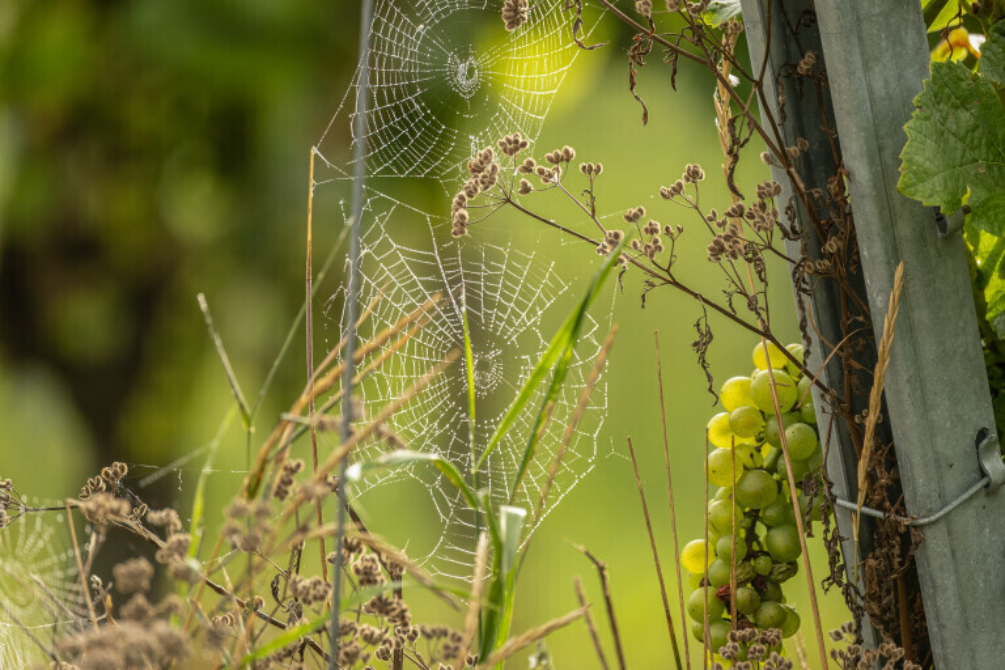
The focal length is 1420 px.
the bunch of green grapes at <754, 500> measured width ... 2.0 inches
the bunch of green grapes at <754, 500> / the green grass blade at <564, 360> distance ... 8.0 inches
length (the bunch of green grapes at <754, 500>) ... 5.7 inches
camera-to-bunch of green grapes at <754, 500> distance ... 26.8 inches
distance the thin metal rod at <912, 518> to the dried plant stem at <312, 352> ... 10.8 inches
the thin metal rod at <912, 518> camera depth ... 24.3 inches
